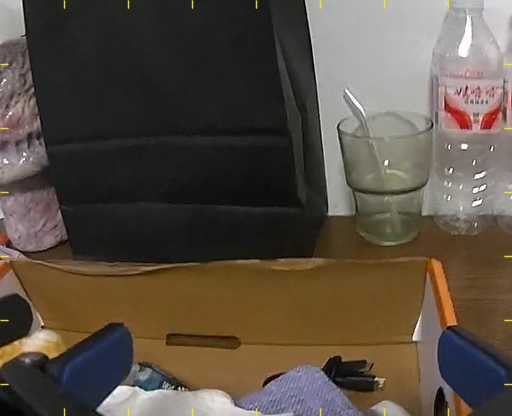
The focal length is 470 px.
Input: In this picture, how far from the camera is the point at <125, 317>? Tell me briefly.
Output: Around 347 mm.
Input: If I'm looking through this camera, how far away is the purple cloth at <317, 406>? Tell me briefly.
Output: 211 mm, roughly.
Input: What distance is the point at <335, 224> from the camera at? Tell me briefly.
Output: 474 mm or so.
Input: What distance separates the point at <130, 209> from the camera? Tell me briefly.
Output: Somewhere near 433 mm.
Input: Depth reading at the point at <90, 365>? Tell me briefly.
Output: Roughly 105 mm from the viewpoint.
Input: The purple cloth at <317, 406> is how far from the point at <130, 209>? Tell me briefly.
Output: Around 283 mm.
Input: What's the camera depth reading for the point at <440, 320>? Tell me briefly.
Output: Somewhere near 229 mm.
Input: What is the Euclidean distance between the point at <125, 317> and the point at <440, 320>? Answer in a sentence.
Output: I'd say 232 mm.
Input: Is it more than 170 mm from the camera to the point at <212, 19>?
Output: Yes.
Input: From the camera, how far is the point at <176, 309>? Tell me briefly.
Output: About 329 mm from the camera.
